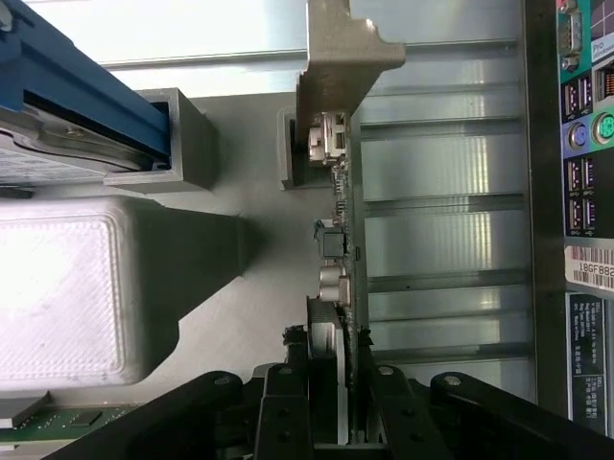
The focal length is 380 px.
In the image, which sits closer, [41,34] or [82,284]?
[82,284]

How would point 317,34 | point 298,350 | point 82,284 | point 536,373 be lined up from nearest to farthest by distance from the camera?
point 82,284
point 317,34
point 298,350
point 536,373

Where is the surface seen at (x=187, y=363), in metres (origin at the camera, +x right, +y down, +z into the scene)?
(-0.062, 0.067, 0.196)

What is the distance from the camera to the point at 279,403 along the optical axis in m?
0.088

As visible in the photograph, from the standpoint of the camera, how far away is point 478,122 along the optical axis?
194 millimetres

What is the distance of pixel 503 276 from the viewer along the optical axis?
0.197 metres

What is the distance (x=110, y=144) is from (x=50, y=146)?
19 mm

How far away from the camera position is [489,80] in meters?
0.193

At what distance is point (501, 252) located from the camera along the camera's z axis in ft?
0.644

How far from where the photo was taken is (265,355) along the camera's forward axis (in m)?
0.196

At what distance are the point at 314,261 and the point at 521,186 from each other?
113 millimetres

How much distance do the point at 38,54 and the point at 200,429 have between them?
3.67 inches

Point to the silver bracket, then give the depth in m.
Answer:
[336,66], 0.080 m

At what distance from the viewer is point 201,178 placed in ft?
0.578

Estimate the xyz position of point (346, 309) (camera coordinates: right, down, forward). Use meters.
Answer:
(0.014, 0.026, 0.131)

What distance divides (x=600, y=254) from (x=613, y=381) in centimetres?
7.1

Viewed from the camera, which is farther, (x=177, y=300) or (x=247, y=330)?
(x=247, y=330)

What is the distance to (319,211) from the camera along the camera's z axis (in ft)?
0.635

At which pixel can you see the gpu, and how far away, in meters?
(345,241), 0.130 meters
